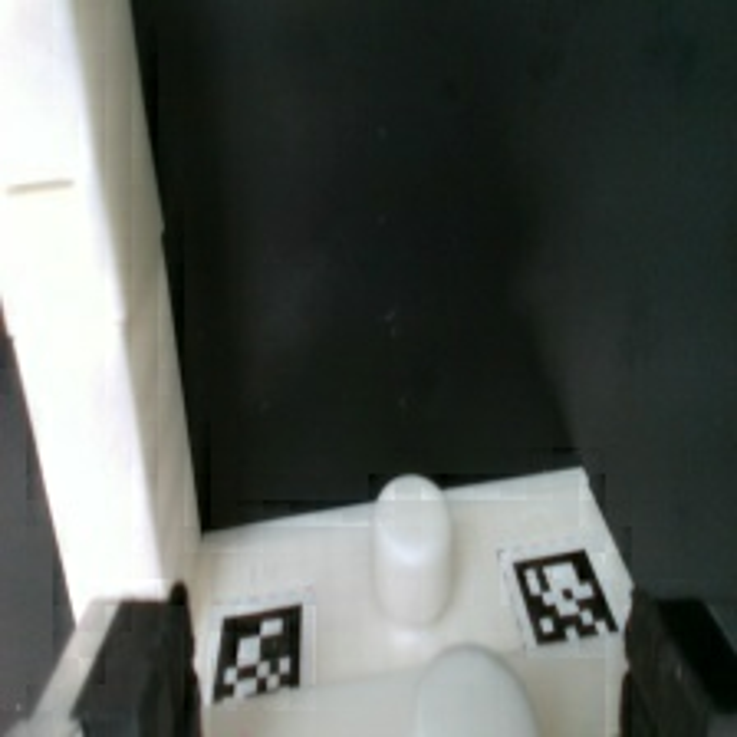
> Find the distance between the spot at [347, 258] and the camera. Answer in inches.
The camera is 5.2 in from the spot at [347, 258].
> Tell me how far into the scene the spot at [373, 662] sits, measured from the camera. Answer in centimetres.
About 13.0 cm from the camera.
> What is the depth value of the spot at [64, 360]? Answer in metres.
I'd say 0.100 m.
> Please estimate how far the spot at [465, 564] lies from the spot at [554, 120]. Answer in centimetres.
6.9 cm
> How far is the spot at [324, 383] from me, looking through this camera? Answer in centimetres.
14.1 cm from the camera.
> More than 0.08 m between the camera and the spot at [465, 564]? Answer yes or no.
Yes.
